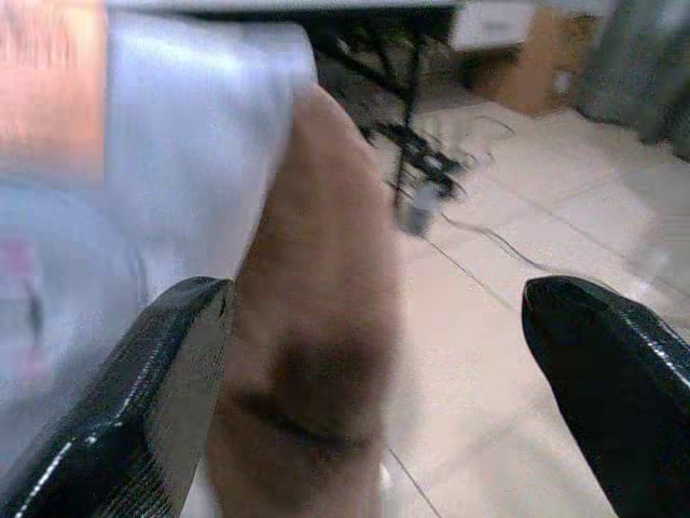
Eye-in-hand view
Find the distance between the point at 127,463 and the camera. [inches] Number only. 2.3
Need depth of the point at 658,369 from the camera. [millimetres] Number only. 64
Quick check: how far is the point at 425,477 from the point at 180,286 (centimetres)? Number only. 87.9
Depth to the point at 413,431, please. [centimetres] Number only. 90.9
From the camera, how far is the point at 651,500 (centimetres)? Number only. 6.7
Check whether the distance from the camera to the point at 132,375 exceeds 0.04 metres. Yes
